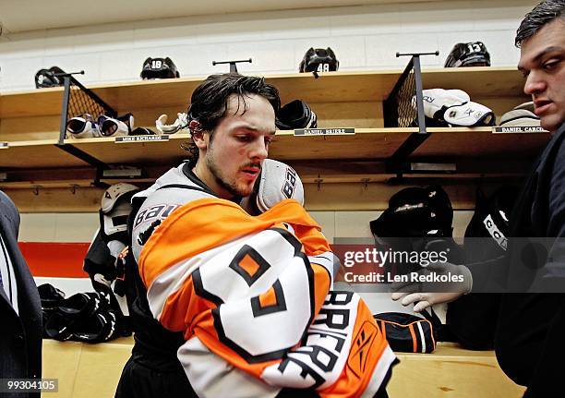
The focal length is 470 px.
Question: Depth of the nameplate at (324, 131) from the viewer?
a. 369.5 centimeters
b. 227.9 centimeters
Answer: b. 227.9 centimeters

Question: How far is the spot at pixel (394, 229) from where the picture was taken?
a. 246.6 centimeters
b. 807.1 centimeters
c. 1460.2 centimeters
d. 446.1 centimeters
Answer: a. 246.6 centimeters

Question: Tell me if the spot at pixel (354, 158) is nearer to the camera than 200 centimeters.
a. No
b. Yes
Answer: a. No

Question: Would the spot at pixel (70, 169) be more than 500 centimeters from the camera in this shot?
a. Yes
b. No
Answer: b. No

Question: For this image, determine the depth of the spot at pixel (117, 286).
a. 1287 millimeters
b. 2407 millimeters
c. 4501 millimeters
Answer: b. 2407 millimeters

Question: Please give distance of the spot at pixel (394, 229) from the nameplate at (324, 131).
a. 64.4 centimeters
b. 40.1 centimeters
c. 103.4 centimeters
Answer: a. 64.4 centimeters

